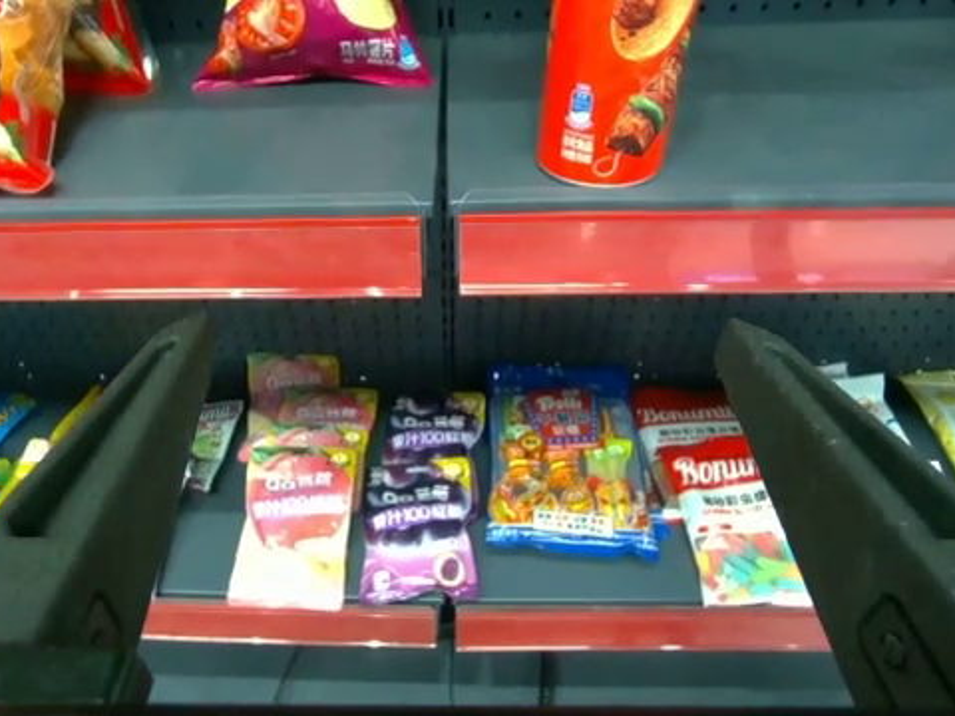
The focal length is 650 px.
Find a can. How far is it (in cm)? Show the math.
Pixel: (617, 38)
Endpoints: (543, 82), (676, 97)
Apparent size = √((676 - 543)² + (97 - 82)²) = 134 px
Real size ≈ 6.3 cm
Depth = focal length · real size / apparent size = 650 · 6.3 / 134 = 30.6 cm
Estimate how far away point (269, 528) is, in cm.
63.8
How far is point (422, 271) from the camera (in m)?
0.323
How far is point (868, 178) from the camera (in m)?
0.310
